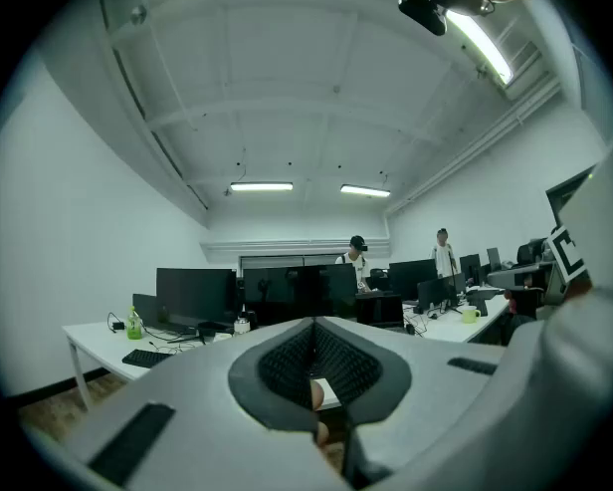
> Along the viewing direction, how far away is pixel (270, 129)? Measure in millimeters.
Approximately 2165 mm.
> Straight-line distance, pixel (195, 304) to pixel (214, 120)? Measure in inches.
Approximately 107.2 in.
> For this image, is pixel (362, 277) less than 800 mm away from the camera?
No.
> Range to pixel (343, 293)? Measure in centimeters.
Approximately 81.3 cm.
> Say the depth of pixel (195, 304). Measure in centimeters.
Approximately 75.1 cm.
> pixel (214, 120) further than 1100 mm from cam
Yes.
